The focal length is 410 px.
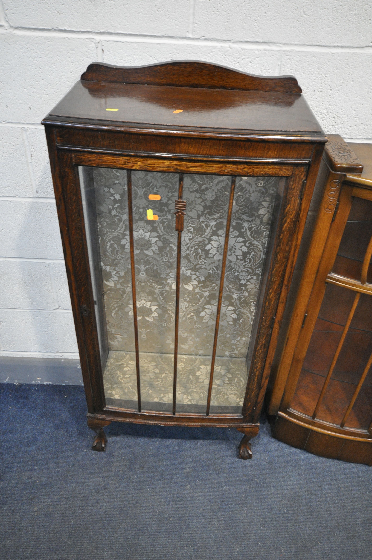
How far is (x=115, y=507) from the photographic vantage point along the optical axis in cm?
116

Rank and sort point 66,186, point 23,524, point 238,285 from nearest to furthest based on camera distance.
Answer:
point 66,186 → point 238,285 → point 23,524

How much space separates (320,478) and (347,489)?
82mm

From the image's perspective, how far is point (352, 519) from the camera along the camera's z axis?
1161mm

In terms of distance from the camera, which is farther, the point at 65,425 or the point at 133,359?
the point at 65,425

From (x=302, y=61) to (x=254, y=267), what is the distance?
0.52m

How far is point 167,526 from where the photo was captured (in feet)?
3.70

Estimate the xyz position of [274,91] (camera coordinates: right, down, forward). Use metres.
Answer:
(0.21, -0.44, 0.95)

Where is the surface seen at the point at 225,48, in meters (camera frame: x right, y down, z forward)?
(0.09, -0.55, 0.97)

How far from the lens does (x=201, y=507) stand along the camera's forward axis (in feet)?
3.85

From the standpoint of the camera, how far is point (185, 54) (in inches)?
38.5

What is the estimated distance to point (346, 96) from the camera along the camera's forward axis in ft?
3.38

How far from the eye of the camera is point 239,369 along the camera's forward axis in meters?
1.09

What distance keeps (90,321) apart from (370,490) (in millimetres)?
982

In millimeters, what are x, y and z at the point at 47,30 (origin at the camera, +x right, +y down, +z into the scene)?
(-328, -589, 960)

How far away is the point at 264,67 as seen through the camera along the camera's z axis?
991 millimetres

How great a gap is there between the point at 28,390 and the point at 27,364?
0.32 ft

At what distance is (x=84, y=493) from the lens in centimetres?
119

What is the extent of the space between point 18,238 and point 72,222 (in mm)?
480

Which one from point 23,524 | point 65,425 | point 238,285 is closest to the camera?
point 238,285

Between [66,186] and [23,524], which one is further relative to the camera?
[23,524]

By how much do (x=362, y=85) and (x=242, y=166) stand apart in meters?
0.50

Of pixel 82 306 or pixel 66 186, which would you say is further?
pixel 82 306
